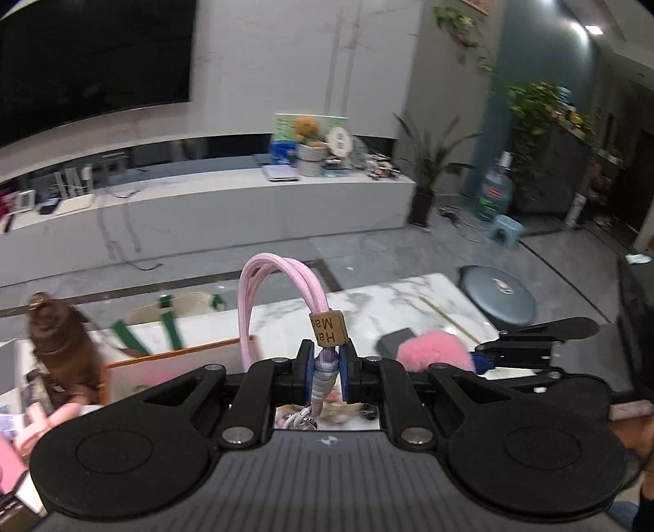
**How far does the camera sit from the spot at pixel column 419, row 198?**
182.7 cm.

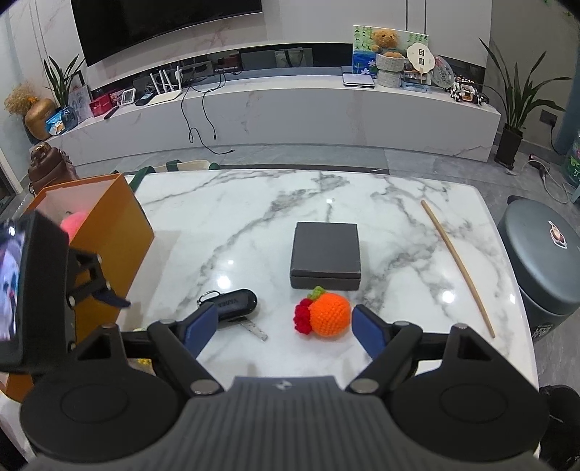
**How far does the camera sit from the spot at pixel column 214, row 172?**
47.8 cm.

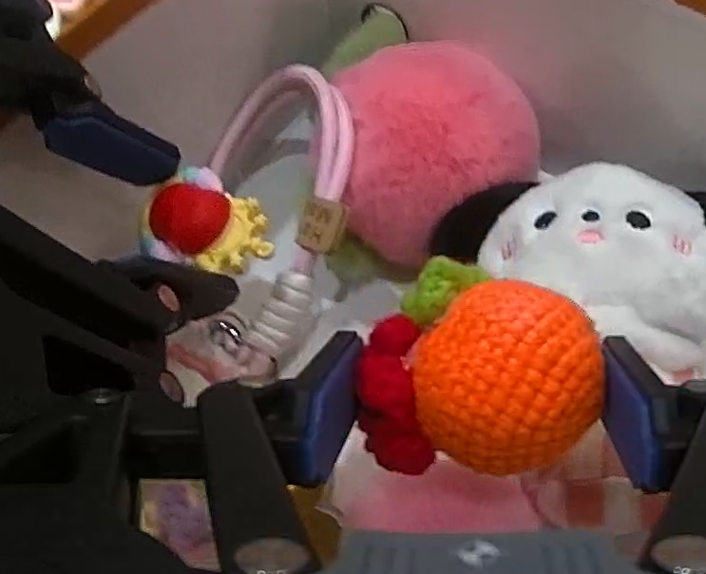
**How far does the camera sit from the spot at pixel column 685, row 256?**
18.6 cm.

